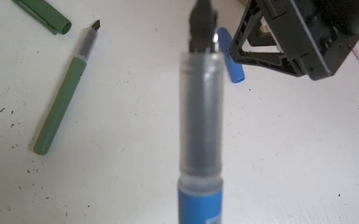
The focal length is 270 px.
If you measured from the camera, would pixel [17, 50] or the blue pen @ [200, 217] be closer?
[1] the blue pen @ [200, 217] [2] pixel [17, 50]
[1]
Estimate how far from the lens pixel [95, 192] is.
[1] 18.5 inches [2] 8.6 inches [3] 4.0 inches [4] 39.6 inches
[2]
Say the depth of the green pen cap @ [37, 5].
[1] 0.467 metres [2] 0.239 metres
[2]
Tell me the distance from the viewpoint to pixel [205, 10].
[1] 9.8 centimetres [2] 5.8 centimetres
[2]
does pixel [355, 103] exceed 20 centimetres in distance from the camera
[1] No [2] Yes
[2]
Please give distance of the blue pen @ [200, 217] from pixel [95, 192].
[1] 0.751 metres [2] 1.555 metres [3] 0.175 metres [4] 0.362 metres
[3]
